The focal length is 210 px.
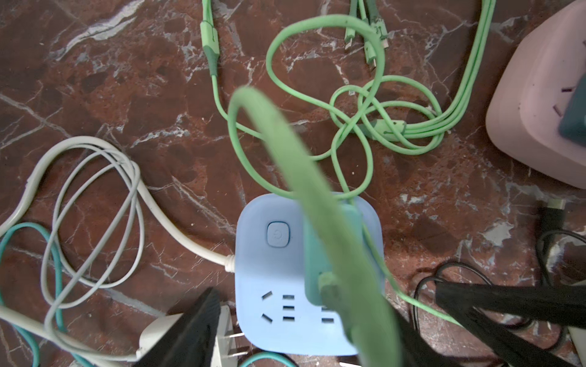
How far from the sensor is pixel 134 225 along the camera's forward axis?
180mm

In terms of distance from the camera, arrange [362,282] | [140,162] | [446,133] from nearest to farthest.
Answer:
[362,282]
[446,133]
[140,162]

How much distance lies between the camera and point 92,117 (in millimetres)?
189

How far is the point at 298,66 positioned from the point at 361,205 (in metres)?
0.119

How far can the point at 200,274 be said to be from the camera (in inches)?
6.78

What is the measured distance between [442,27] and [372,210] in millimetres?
152

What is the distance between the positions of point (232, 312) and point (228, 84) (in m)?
0.179

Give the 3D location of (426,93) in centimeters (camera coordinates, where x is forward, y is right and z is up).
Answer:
(15.6, 10.3, 6.3)

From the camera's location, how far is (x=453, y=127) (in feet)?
0.525

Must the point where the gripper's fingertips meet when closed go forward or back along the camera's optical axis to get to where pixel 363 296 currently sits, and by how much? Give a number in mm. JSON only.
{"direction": "back", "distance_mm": 22}

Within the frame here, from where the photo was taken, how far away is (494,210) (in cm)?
15.4

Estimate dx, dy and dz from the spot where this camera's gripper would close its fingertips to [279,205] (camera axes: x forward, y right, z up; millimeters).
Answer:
(42, -7, 37)

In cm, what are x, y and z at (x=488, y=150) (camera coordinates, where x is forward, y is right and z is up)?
(15.7, 15.0, 2.3)

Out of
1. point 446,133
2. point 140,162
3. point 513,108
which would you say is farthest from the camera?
point 140,162

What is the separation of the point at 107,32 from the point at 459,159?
325 mm

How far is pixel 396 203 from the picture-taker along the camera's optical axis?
0.161 meters

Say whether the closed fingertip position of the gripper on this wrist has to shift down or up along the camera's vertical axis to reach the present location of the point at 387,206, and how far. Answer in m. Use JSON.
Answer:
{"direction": "up", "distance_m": 0.034}

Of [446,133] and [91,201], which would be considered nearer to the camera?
[446,133]

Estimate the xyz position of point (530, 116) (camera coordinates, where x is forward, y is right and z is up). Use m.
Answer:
(0.128, 0.149, 0.039)

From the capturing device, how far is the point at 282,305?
0.134m

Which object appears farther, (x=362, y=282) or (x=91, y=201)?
(x=91, y=201)

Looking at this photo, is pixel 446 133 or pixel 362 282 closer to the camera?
pixel 362 282

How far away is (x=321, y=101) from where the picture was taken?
0.155 m

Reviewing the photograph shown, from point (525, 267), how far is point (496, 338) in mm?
85

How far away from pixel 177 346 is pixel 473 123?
21.9 centimetres

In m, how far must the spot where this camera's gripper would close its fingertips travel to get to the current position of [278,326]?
0.055

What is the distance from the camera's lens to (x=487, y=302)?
100 millimetres
